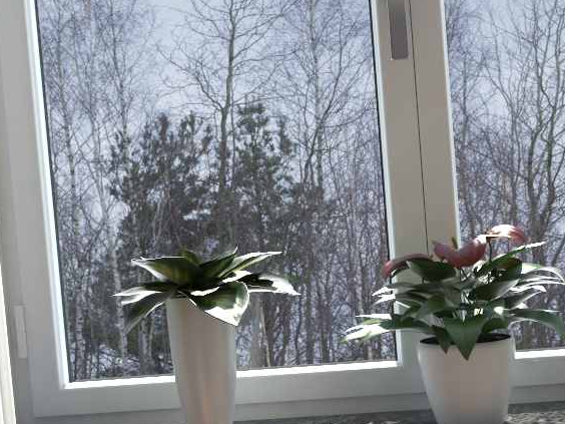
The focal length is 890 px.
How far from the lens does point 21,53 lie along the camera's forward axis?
160 centimetres

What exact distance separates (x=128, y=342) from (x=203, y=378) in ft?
1.05

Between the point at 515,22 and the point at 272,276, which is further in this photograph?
the point at 515,22

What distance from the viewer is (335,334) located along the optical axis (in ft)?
5.16

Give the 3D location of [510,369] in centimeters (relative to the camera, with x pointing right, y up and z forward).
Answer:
(35, -24, 134)

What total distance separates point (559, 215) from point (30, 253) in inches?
36.8

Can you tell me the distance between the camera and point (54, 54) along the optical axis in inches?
64.3

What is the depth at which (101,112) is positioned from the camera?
1622 mm

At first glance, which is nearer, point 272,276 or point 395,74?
point 272,276

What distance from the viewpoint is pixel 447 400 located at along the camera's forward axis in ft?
4.39

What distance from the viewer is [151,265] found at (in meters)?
1.28

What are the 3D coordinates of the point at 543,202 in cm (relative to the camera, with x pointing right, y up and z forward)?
(45, 2, 155)

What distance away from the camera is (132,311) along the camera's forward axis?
4.34ft

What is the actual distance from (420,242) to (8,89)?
0.77 m

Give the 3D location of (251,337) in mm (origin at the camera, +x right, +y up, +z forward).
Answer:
(-55, -225, 1587)

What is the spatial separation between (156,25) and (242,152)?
275 millimetres

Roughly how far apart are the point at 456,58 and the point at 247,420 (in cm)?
73

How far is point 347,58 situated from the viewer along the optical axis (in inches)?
62.5

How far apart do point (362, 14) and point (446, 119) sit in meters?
0.24

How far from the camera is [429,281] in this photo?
1.38 meters

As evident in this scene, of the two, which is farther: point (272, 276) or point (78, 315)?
point (78, 315)
